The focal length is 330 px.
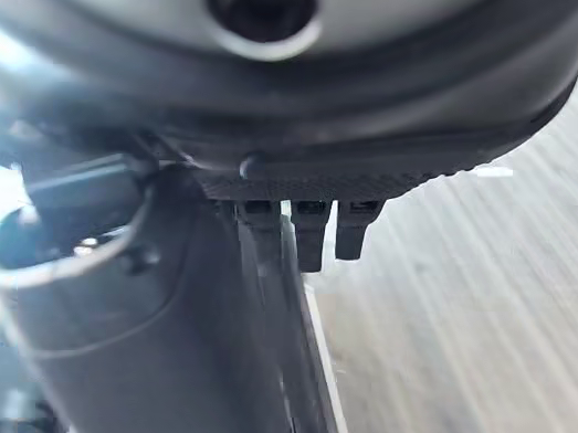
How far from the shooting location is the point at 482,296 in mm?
551

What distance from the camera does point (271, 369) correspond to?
0.240 feet

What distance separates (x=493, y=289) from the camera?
0.551 m

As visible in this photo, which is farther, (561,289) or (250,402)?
(561,289)

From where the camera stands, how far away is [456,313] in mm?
547

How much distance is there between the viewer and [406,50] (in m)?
0.055

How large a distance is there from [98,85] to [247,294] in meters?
0.042

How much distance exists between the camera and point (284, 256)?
0.133 m

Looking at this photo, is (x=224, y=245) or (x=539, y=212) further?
(x=539, y=212)

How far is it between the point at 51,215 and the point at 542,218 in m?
0.736

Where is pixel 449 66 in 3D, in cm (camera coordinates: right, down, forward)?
(2.7, -2.5, 5.7)

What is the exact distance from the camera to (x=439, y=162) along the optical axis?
0.070 metres

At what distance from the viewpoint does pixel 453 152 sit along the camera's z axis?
0.067m

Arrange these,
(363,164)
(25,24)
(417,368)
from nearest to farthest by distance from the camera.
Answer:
1. (25,24)
2. (363,164)
3. (417,368)

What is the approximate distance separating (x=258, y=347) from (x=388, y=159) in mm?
48

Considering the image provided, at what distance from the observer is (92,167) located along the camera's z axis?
0.050 m

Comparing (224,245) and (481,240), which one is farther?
(481,240)

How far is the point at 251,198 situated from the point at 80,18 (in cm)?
4.7

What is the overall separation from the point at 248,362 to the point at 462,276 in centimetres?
61.3

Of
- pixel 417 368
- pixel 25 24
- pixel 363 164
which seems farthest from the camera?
pixel 417 368

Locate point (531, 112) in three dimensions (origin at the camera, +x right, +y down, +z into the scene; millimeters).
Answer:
(44, -19, 61)

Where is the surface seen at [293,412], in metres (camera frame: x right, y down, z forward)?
(0.002, 0.096, 0.158)

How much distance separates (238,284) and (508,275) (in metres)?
0.634
